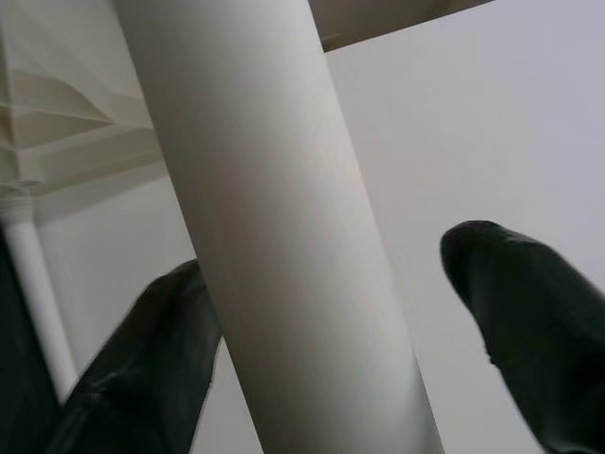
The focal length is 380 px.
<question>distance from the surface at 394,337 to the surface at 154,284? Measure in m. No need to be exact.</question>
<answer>0.05 meters</answer>
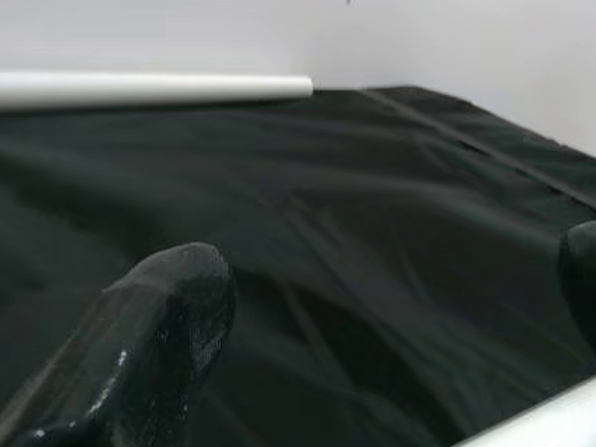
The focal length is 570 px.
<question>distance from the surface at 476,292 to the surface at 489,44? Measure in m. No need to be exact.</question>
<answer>0.57 meters</answer>
